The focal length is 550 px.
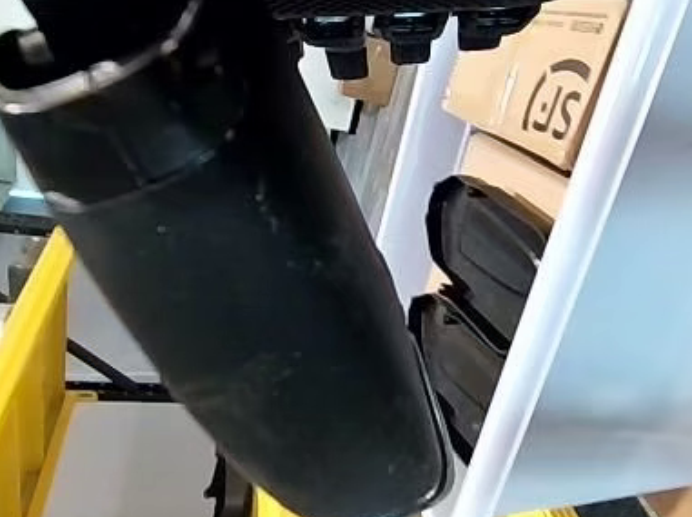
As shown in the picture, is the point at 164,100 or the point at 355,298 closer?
the point at 164,100

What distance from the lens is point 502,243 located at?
583mm

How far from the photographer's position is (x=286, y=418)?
82 millimetres

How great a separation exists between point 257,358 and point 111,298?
2.0 centimetres

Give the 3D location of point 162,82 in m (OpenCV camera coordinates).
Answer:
(-0.019, -0.018, 0.054)

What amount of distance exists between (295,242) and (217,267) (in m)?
0.010

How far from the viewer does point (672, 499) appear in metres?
0.654

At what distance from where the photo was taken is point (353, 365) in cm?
8.1

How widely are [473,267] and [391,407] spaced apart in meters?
0.561

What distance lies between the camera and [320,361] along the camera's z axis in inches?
3.08

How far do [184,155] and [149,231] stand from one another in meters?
0.010

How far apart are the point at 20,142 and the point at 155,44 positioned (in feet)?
0.057

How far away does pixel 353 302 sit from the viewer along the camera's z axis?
78 millimetres

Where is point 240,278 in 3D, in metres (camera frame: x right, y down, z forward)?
(-0.013, 0.002, 0.069)

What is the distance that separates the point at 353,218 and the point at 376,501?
0.162 feet

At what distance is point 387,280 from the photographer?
0.085 m

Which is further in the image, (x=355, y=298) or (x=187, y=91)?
(x=355, y=298)

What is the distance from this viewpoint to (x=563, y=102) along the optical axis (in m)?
0.484

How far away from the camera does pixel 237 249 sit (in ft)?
0.218

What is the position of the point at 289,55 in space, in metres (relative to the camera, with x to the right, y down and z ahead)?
(-0.007, -0.025, 0.066)
